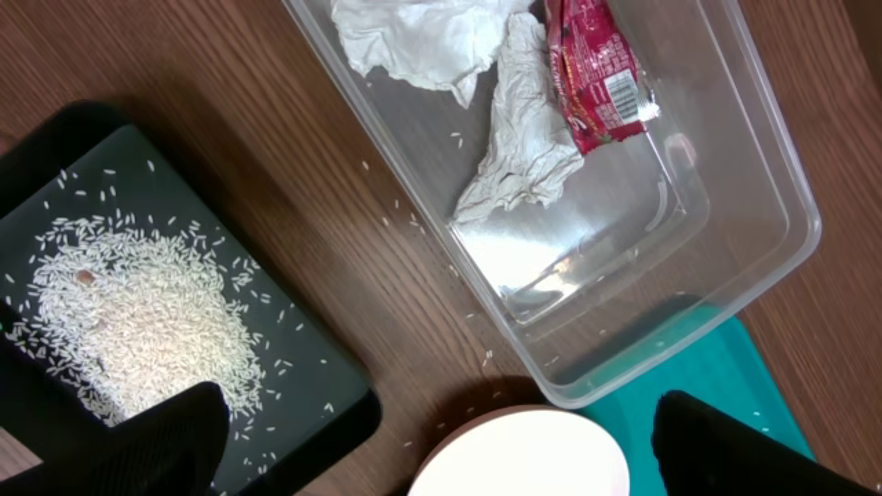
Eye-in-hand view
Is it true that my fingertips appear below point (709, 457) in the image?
no
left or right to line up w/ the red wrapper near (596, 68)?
right
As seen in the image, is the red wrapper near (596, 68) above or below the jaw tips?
above
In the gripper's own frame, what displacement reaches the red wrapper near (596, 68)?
right: 0.098 m, up: 0.051 m, forward: 0.234 m
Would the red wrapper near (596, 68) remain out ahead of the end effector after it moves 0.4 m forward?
no
